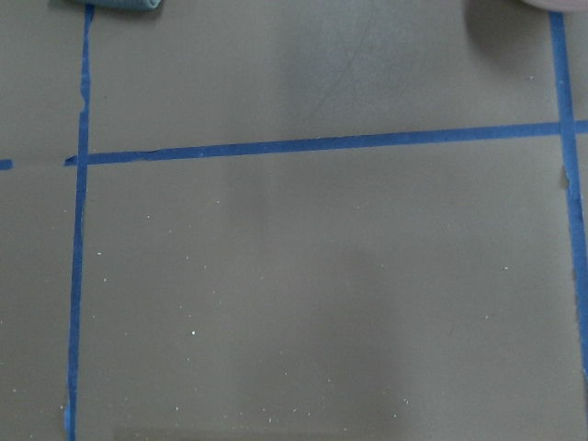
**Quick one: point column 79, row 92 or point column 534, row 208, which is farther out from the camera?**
point column 79, row 92

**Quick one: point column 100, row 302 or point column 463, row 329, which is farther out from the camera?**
point column 100, row 302

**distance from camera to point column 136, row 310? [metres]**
0.361 meters

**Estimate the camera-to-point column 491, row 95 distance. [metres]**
0.331 meters

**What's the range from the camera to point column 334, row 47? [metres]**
0.357 meters

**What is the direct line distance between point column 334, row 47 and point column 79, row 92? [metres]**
0.237 meters

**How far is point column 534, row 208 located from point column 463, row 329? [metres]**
0.105 meters

